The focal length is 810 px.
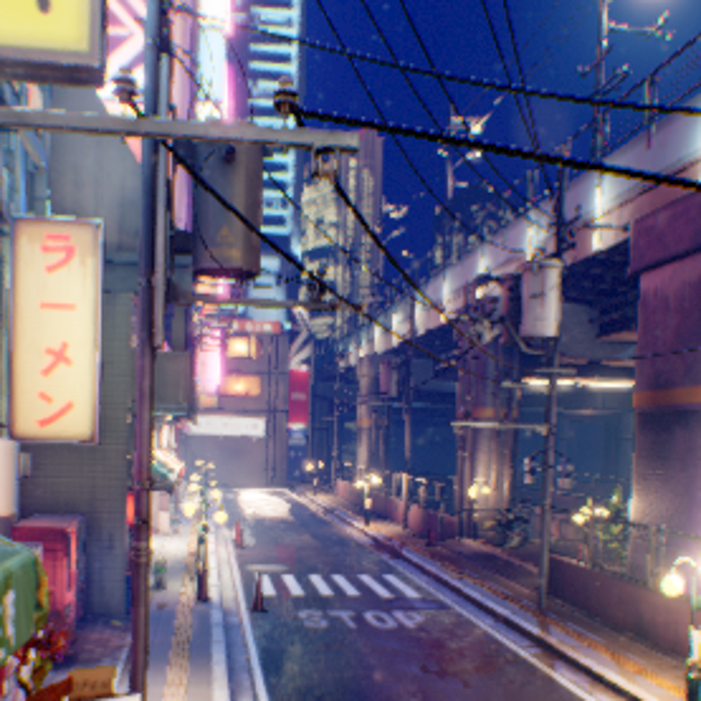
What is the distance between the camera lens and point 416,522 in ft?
109

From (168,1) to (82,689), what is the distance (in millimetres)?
7063

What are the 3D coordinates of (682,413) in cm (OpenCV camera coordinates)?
(713, 155, 1821)

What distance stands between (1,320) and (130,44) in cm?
2824

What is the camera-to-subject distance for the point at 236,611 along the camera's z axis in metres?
17.4

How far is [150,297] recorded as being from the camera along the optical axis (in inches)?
363

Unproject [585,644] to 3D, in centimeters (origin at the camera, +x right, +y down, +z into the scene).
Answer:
(446, 567, 1509)

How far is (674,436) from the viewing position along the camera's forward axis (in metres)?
18.4

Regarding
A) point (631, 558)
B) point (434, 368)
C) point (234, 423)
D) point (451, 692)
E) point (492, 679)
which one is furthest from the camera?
point (234, 423)

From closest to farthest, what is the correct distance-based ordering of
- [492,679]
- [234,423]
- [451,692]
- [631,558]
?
[451,692] < [492,679] < [631,558] < [234,423]

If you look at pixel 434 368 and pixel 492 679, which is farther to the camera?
pixel 434 368

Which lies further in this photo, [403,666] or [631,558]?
[631,558]

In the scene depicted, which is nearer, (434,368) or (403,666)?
(403,666)

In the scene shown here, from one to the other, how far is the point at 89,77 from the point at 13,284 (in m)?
8.27

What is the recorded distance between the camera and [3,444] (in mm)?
4160

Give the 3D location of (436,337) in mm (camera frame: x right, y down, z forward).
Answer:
(4411, -282, 44114)

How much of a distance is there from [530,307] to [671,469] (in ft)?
15.7

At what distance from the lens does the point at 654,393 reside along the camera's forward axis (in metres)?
19.3

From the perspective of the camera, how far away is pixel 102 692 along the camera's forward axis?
5774mm

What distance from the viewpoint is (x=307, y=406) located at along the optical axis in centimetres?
6570

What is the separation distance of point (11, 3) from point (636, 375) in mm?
17979

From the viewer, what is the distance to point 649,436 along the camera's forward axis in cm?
1938

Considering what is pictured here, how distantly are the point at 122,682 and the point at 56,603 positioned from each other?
2.62 m
